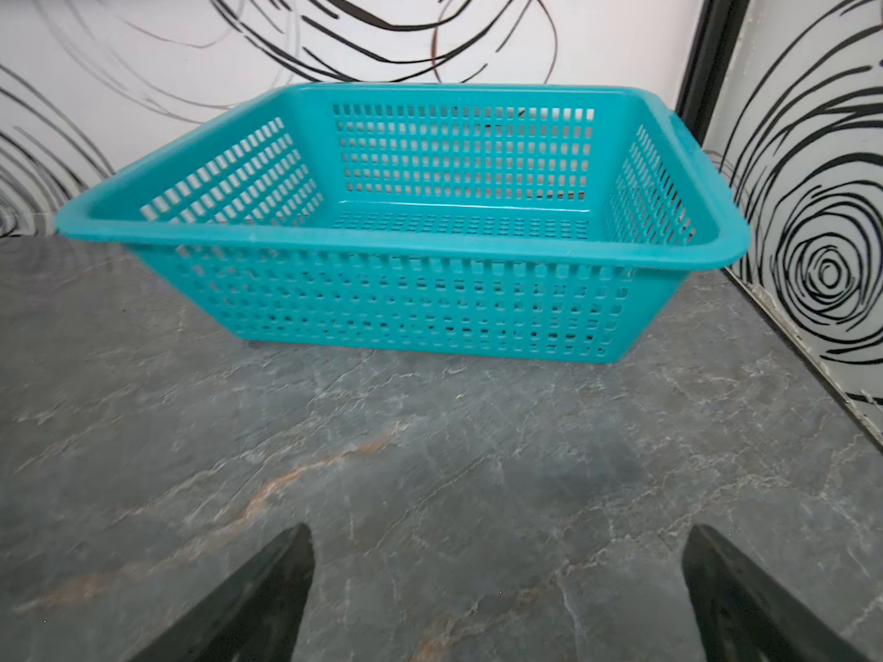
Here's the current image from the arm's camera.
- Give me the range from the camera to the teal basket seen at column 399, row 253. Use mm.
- Looks like 179 millimeters.
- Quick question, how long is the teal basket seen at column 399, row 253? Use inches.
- I'd say 13.7 inches.
